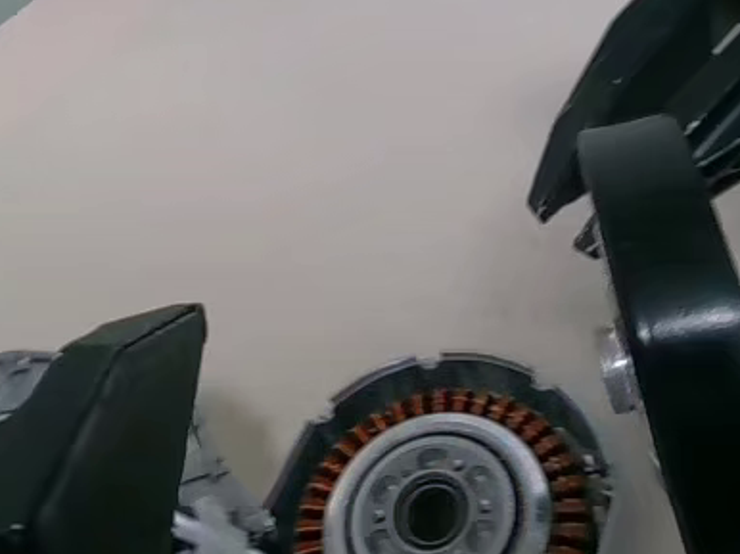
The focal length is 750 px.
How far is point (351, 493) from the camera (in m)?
0.195
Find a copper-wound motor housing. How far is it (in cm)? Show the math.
Pixel: (438, 507)
Endpoints: (281, 477), (594, 551)
Size in pixels = √((594 - 281)² + (551 - 477)²) = 322 px
Actual size ≈ 8.4 cm
Distance from the camera = focal length × actual size / size in pixels = 750 × 8.4 / 322 = 19.6 cm
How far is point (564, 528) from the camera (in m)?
0.172
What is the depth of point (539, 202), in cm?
14.2
